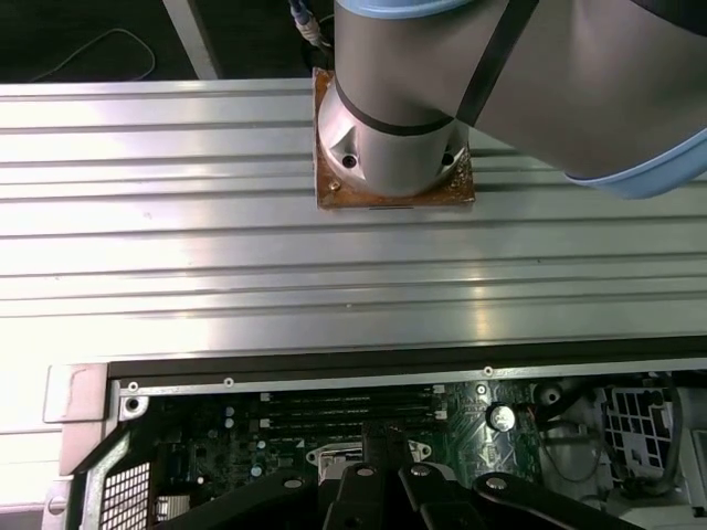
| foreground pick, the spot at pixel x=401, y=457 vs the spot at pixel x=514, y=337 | the spot at pixel x=401, y=457 |
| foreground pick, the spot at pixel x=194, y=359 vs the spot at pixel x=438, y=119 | the spot at pixel x=194, y=359 |
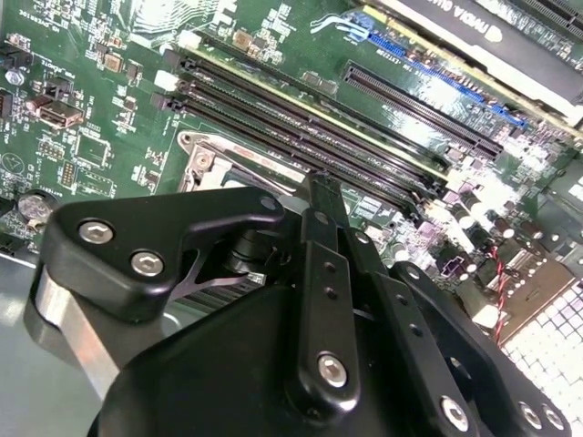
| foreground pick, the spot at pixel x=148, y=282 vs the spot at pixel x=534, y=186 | the spot at pixel x=148, y=282 |
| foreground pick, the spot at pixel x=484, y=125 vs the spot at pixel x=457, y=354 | the spot at pixel x=457, y=354 |
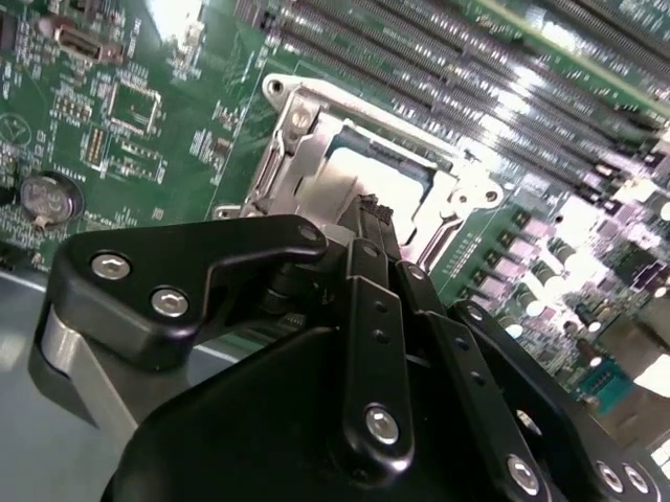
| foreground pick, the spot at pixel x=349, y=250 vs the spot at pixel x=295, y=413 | the spot at pixel x=295, y=413 |
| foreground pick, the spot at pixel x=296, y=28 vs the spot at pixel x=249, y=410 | the spot at pixel x=249, y=410 |
